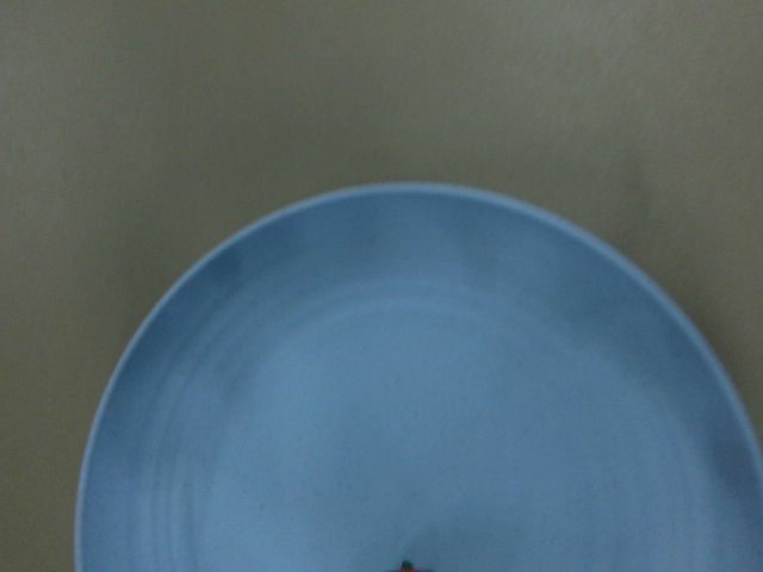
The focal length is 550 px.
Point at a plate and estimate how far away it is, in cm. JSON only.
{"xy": [417, 372], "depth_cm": 20.5}
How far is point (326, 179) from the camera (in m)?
0.226
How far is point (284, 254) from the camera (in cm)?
20.5
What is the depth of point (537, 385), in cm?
19.6
